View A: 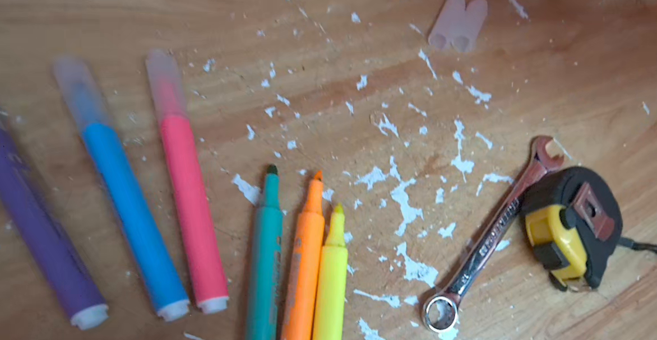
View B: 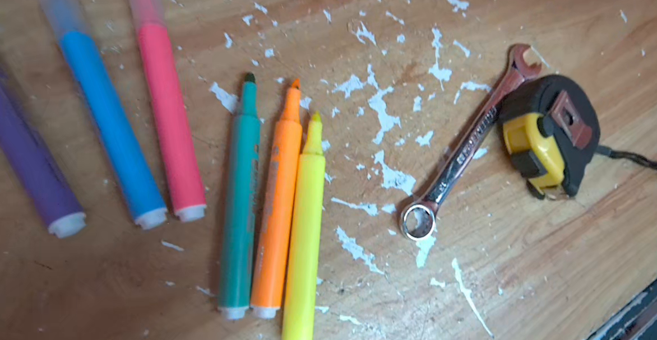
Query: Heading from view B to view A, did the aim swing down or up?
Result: Up
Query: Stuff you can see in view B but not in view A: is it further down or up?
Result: Down
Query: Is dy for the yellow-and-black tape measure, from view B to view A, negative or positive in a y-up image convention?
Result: Negative
